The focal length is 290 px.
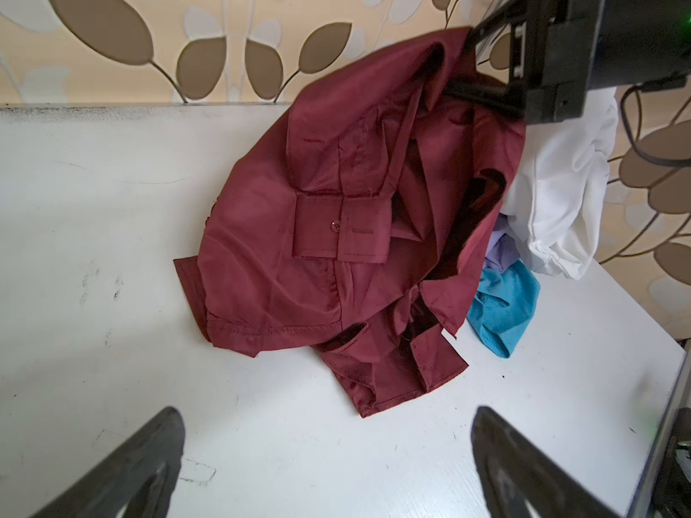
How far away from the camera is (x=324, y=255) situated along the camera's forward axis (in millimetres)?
240

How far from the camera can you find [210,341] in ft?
0.86

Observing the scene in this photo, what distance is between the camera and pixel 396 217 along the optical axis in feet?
0.82

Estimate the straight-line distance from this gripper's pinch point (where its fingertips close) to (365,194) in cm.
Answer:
18.0

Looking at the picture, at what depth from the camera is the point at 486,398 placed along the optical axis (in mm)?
349

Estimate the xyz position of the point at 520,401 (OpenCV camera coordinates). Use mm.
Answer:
(211, 162, 365)

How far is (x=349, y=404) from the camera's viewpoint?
28.6cm

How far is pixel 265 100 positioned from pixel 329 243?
41.3 cm

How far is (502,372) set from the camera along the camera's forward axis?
1.240ft

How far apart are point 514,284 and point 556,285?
5.01 inches

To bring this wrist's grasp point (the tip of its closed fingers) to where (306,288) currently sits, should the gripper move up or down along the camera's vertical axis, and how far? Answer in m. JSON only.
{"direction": "up", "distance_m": 0.027}

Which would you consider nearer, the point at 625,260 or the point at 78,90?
the point at 78,90

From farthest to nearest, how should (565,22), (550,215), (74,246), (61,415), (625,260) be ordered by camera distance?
1. (625,260)
2. (550,215)
3. (74,246)
4. (61,415)
5. (565,22)

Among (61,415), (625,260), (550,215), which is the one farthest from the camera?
(625,260)

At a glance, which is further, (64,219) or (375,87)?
(64,219)

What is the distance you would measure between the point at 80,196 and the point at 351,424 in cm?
36.0

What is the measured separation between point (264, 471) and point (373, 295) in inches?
6.41

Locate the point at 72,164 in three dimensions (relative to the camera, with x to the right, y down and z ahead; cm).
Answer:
(-31.2, -10.1, 31.1)

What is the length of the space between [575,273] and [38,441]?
1.784ft

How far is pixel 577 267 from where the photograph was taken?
37.4 centimetres

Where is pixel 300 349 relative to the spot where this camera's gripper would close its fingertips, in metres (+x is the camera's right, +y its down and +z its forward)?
(-0.041, 0.037, 0.203)

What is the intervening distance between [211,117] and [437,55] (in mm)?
369

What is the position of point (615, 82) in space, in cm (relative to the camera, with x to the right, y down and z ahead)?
(16.1, -9.9, 18.1)

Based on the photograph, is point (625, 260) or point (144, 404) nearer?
point (144, 404)

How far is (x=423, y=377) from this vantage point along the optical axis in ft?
1.04

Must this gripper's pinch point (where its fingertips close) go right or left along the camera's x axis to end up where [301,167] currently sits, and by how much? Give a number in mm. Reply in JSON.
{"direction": "left", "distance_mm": 30}

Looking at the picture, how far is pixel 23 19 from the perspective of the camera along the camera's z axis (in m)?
0.29
